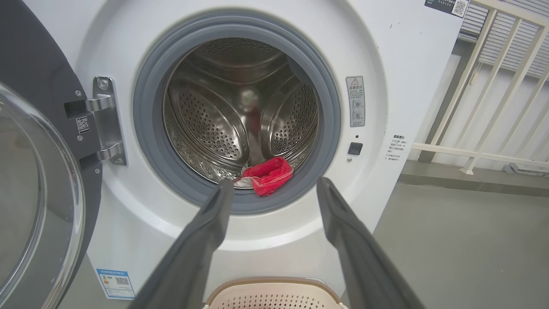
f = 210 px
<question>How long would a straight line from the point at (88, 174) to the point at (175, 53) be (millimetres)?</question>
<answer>The distance is about 215 millimetres.</answer>
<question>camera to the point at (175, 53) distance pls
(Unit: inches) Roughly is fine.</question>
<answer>Depth: 11 inches.</answer>
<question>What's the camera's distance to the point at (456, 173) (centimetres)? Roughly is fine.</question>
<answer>Looks like 153 centimetres.</answer>
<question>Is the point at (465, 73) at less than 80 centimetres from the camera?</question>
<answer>No.</answer>
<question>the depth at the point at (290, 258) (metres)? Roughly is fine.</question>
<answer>0.47 metres or so.</answer>
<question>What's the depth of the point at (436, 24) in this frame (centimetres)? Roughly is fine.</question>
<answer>Depth: 28 centimetres.</answer>
